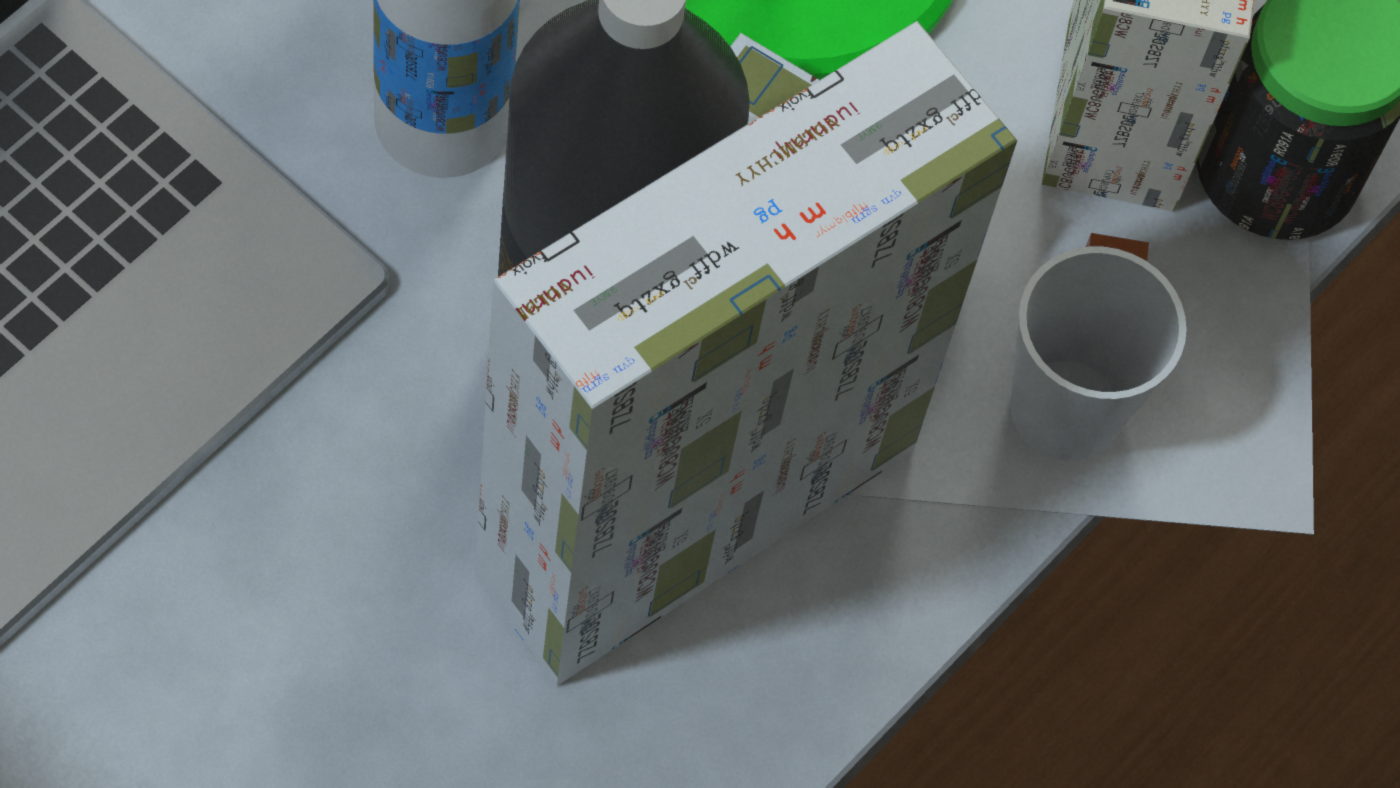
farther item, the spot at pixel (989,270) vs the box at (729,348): the spot at pixel (989,270)
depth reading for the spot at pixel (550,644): 143 centimeters
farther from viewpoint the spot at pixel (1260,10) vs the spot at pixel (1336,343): the spot at pixel (1336,343)
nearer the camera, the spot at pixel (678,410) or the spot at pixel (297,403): the spot at pixel (678,410)
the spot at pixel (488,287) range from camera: 153 centimeters
